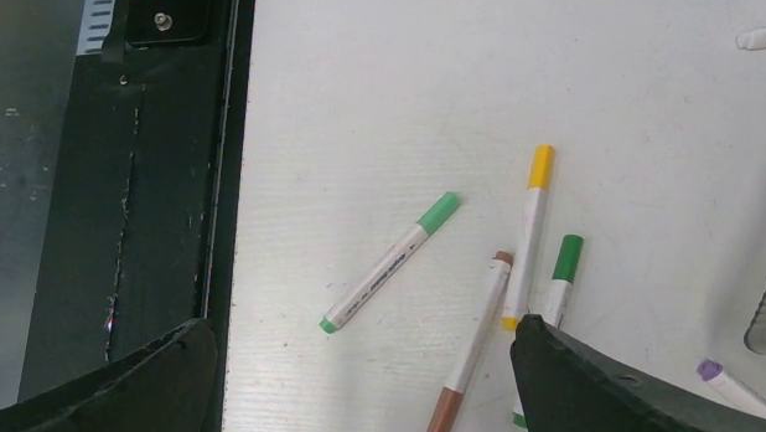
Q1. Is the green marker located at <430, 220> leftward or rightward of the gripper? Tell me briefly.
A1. With the gripper as reference, the green marker located at <430, 220> sits to the right.

